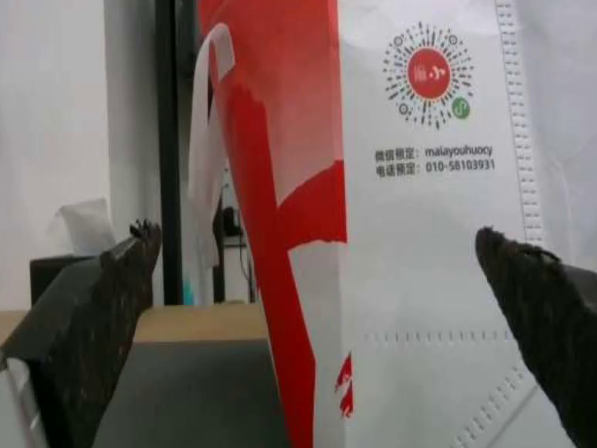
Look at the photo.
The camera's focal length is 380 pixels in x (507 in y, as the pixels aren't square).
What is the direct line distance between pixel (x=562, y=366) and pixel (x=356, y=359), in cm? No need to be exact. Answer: roughly 10 centimeters
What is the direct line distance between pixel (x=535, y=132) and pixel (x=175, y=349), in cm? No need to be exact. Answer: roughly 49 centimeters
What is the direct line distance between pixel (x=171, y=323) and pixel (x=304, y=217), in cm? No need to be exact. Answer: roughly 55 centimeters
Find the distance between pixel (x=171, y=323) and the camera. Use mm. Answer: roughly 678 millimeters
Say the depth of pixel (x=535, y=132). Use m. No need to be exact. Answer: roughly 0.19 meters
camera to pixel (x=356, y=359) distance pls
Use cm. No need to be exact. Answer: roughly 18 centimeters
